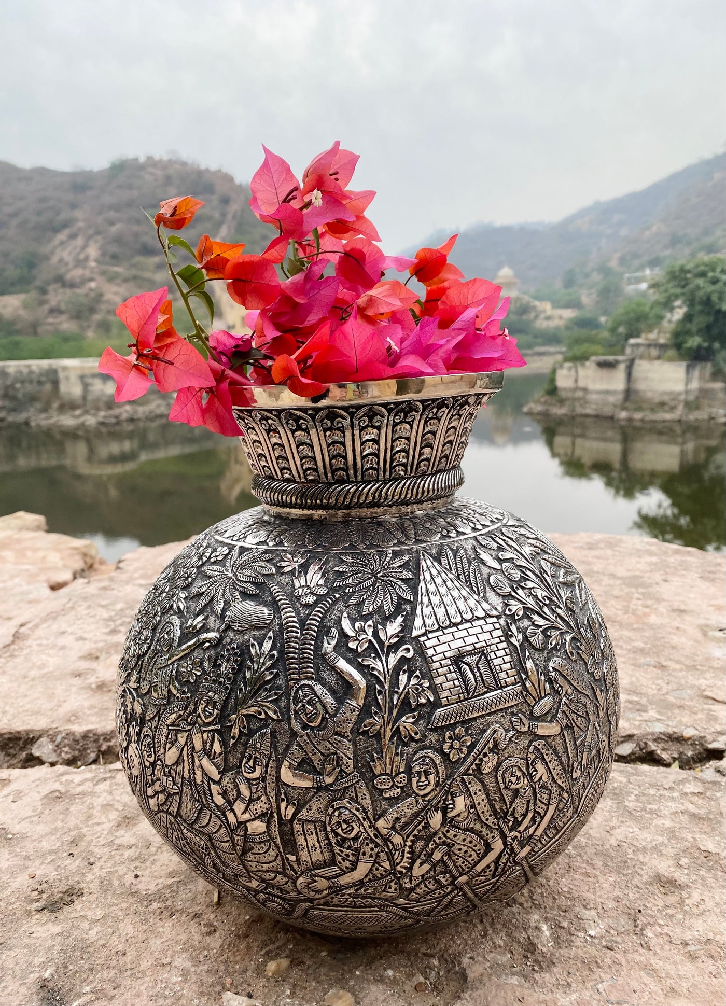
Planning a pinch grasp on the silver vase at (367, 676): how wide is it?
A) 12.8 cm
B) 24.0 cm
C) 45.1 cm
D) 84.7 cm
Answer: B)
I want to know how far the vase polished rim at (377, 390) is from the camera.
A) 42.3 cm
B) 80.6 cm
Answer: A)
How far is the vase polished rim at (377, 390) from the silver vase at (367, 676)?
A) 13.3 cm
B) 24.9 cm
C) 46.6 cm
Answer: A)
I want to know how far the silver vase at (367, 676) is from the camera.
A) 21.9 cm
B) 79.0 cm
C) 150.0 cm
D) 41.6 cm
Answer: D)
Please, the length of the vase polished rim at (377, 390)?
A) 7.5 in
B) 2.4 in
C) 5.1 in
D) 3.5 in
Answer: C)
